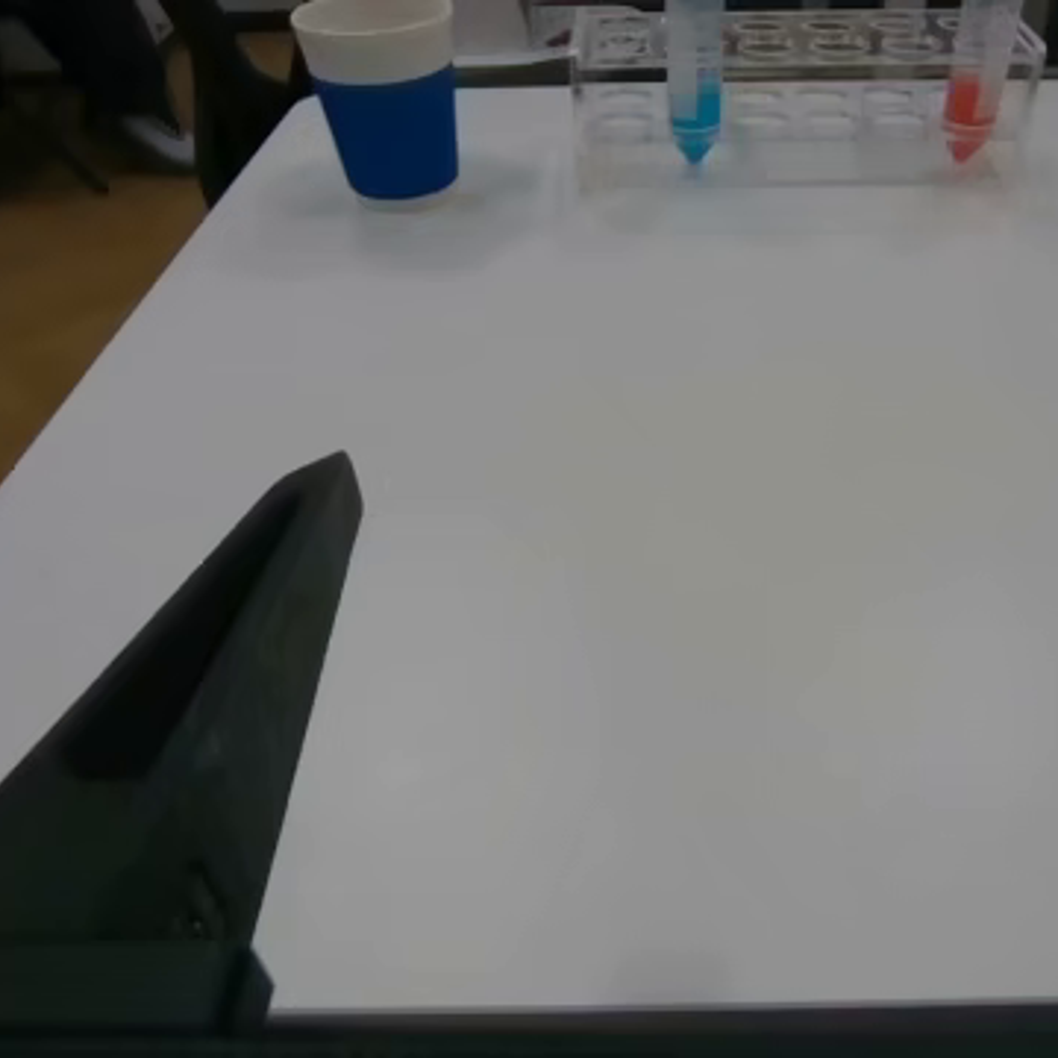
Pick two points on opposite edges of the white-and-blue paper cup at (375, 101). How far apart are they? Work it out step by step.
True span ≈ 6.4 cm
Edges: (322, 104), (454, 98)
Span in the image = √((454 − 322)² + (104 − 98)²) = 132 px
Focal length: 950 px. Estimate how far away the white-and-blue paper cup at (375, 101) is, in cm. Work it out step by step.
Depth = focal length × true span ÷ span in the image = 950 × 6.4 ÷ 132 = 46.1 cm
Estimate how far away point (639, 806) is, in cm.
24.8
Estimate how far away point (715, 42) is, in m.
0.473
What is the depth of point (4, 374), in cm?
167.6
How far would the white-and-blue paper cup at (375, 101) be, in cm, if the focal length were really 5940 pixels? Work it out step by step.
Depth = focal length × true span ÷ span in the image = 5940 × 6.4 ÷ 132 = 288.0 cm
